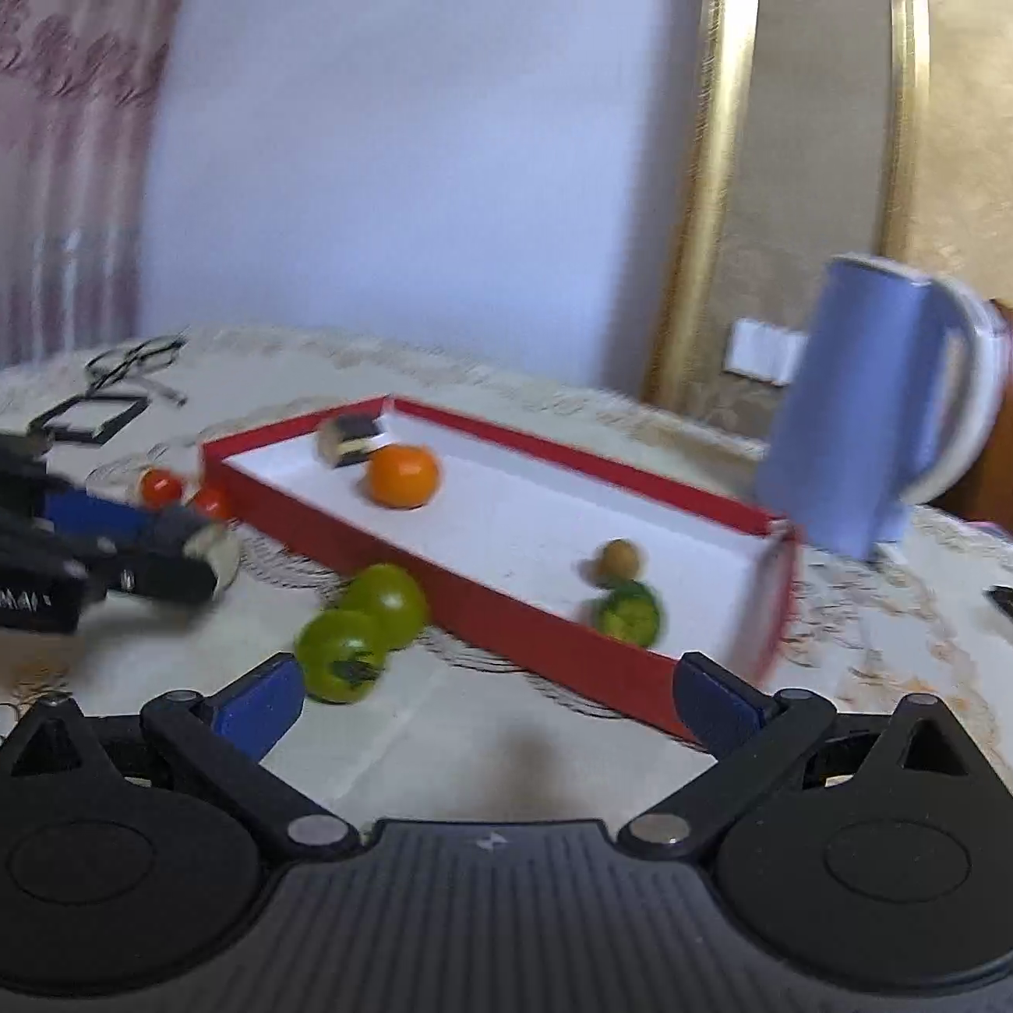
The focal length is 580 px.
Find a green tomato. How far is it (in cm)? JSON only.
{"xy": [386, 592], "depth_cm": 22.3}
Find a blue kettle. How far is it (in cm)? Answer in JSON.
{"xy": [862, 445], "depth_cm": 37.0}
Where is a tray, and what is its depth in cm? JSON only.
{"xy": [498, 553], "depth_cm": 31.8}
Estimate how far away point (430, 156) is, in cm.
95.2
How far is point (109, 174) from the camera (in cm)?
98.0
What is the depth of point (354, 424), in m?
0.39
